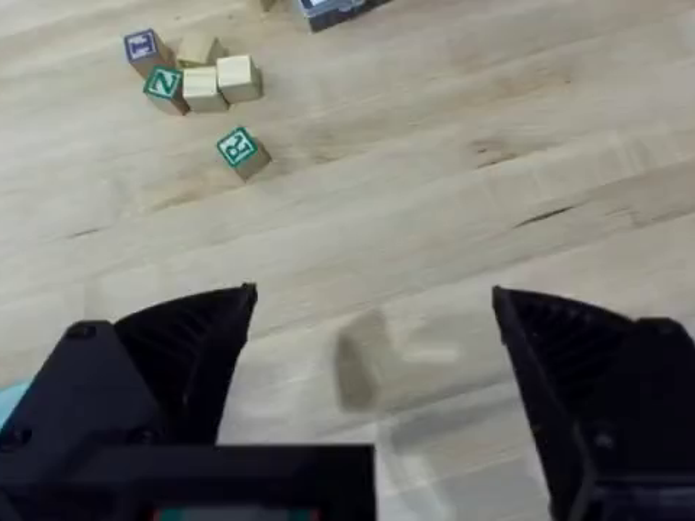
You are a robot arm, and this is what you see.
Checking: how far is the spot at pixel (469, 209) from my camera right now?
45.5 cm
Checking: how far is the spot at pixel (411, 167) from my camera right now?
46.8 cm
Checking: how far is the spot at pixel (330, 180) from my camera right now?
47.3 cm
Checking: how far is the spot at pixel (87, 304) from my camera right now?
46.8 cm
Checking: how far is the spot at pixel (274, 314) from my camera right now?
45.1 cm
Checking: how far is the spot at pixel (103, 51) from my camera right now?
52.7 cm
